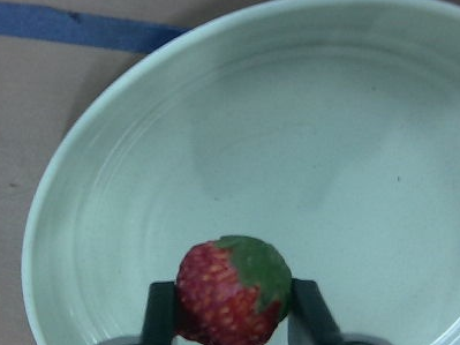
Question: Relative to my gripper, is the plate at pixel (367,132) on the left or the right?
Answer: That's right.

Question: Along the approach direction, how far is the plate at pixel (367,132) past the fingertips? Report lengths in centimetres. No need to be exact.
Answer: Roughly 3cm.

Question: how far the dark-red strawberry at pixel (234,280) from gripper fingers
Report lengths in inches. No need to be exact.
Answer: It measures 1in.

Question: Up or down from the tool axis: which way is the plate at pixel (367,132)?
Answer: The gripper should go up.

